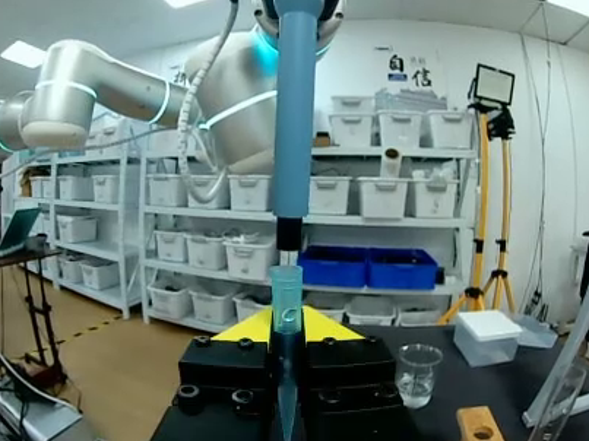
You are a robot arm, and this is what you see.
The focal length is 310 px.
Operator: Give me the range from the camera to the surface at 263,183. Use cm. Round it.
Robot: That's 195 centimeters.
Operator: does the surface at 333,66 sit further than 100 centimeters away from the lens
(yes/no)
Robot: Yes.
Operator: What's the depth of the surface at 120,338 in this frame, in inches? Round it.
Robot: Roughly 75 inches from the viewpoint.
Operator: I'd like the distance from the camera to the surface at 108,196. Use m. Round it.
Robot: I'd estimate 2.23 meters.
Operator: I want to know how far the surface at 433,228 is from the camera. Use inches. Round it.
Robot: Roughly 86 inches from the viewpoint.
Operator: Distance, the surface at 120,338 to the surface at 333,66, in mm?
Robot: Approximately 2711 millimeters.
